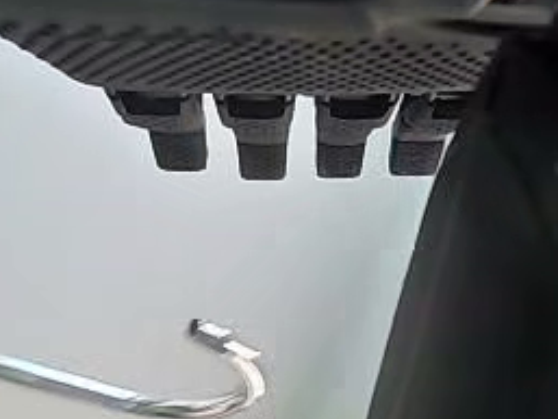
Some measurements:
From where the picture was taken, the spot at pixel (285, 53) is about 8 centimeters away.
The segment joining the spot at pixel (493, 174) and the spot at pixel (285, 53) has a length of 3 centimeters.
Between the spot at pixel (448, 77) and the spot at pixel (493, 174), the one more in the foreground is the spot at pixel (493, 174).
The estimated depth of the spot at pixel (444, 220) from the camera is 6 centimeters.
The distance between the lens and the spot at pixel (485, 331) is 5 centimeters.
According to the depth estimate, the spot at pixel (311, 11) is 6 centimeters from the camera.
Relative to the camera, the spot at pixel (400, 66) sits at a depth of 8 centimeters.
